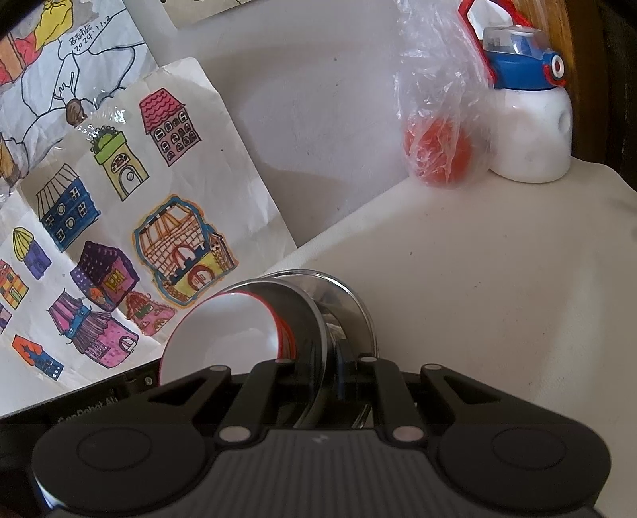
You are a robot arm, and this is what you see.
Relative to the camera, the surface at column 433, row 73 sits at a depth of 18.4 cm.
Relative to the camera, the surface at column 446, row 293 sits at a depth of 20.4 cm.
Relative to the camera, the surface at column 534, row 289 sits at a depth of 17.2 cm.
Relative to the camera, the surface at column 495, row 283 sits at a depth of 19.0 cm.
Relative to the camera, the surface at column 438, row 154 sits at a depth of 23.5 cm.
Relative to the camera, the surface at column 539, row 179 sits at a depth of 22.3 cm.
